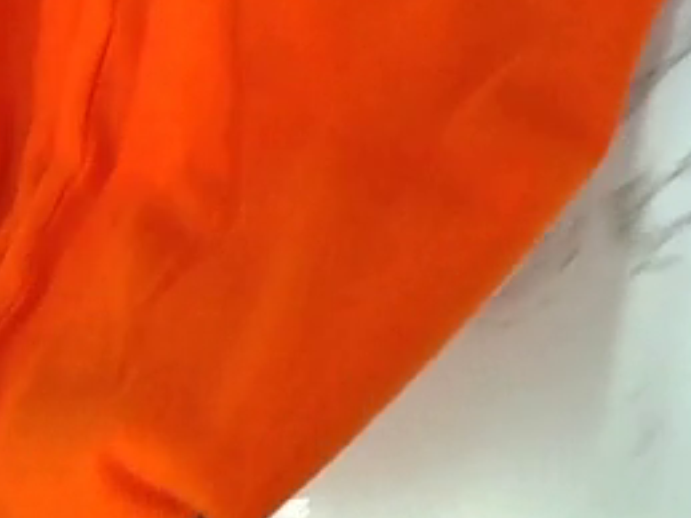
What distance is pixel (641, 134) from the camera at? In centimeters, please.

21.1 centimeters

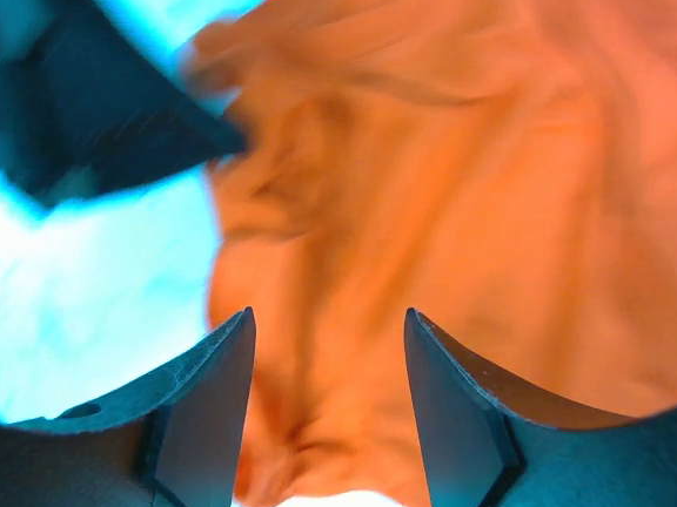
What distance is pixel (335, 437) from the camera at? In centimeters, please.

23.0 centimeters

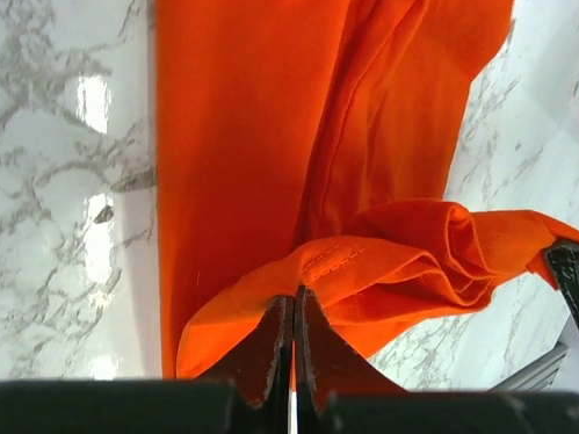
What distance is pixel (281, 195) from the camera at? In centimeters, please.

20.1 centimeters

